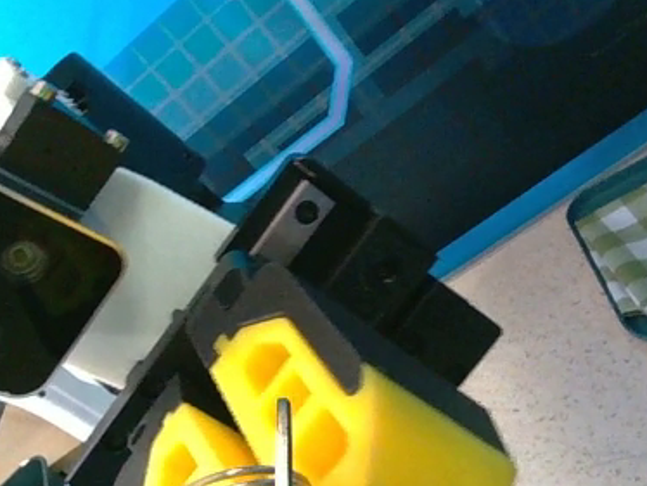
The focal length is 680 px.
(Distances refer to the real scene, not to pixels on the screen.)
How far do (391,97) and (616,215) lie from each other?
0.834 ft

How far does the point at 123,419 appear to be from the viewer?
162mm

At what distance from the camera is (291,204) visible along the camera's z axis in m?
0.17

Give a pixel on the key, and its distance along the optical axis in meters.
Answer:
(284, 459), 0.077 meters

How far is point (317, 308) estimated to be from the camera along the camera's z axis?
12.3 cm

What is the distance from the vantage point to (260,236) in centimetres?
17.0

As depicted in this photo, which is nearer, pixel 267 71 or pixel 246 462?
pixel 246 462

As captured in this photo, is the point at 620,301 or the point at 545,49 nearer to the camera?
the point at 620,301

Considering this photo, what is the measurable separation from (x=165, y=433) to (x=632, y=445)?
46.1cm

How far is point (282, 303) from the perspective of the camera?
0.431 ft

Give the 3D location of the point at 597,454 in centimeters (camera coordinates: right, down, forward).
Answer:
(20.7, 16.0, 51.8)

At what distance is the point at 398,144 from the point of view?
765mm

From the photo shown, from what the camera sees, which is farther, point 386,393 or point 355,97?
point 355,97

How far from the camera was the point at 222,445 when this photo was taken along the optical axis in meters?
0.13

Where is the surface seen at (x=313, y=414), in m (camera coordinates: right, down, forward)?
(-0.002, 0.028, 0.111)

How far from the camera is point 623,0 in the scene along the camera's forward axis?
725mm

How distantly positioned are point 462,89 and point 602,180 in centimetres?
17.3

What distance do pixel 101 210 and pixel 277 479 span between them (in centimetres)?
10.2
